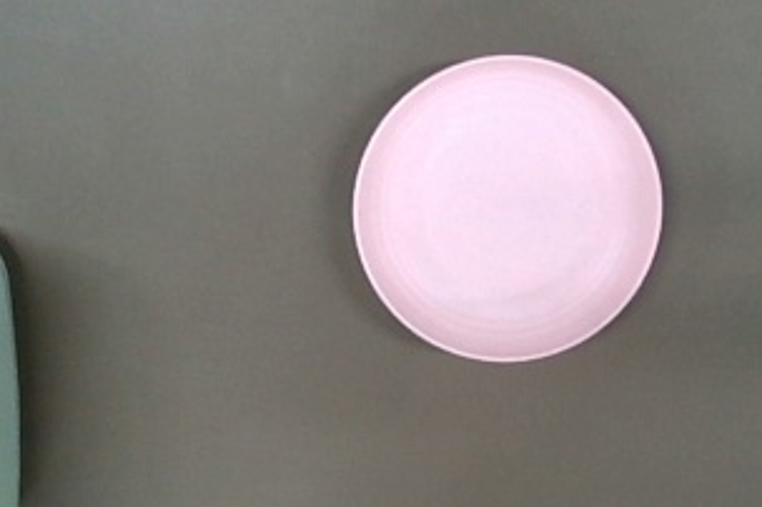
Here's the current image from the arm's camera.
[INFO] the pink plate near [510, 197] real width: 8 inches
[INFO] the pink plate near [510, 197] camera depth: 25 inches
